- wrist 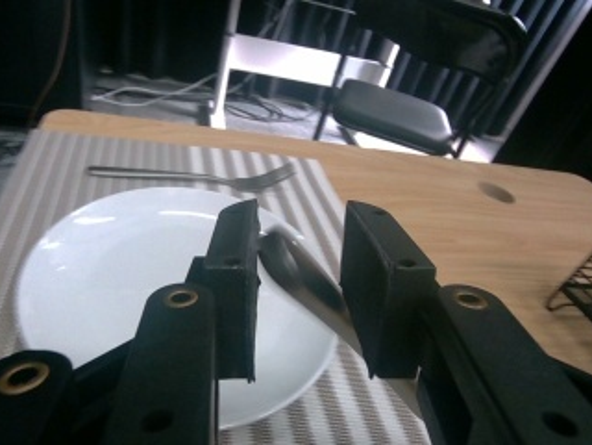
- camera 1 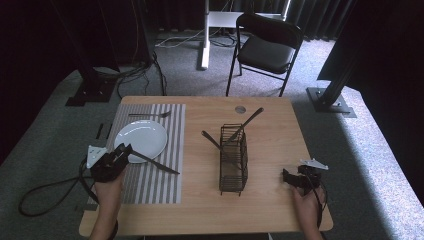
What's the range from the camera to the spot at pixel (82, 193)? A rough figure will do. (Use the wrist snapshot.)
About 324 millimeters

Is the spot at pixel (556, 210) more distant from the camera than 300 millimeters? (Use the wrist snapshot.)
Yes

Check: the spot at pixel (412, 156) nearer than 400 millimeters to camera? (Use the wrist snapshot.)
No

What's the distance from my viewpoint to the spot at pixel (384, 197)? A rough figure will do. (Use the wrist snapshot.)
About 461 millimeters

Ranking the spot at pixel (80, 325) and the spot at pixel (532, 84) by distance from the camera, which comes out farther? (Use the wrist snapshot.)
The spot at pixel (532, 84)

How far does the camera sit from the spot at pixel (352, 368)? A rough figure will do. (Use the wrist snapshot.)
About 263 millimeters

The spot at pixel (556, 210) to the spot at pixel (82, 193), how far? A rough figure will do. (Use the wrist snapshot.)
About 576 millimeters

